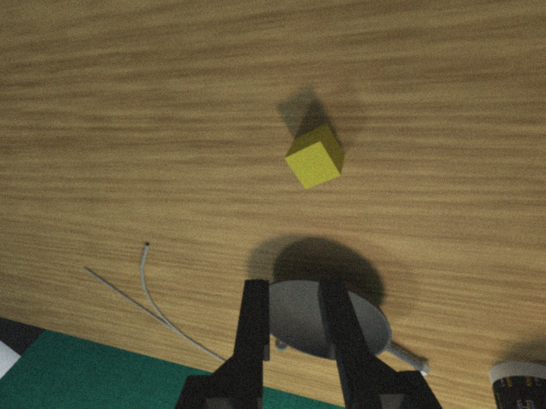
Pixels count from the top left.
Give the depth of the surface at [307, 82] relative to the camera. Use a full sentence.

The distance between the camera and the surface at [307, 82] comes out to 21.2 centimeters.

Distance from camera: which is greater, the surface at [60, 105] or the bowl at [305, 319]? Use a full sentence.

Looking at the surface at [60, 105] and the bowl at [305, 319], the one further back is the bowl at [305, 319].

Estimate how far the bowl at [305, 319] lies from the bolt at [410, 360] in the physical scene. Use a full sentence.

distance from the bolt at [410, 360] to the bowl at [305, 319] is roughly 13.5 centimeters

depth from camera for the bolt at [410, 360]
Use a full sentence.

Seen from the camera, the bolt at [410, 360] lies at a depth of 37.0 centimeters.

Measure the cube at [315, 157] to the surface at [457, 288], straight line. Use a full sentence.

The distance from the cube at [315, 157] to the surface at [457, 288] is 20.2 centimeters.

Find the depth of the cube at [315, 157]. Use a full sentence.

The cube at [315, 157] sits 21.2 centimeters from the camera.

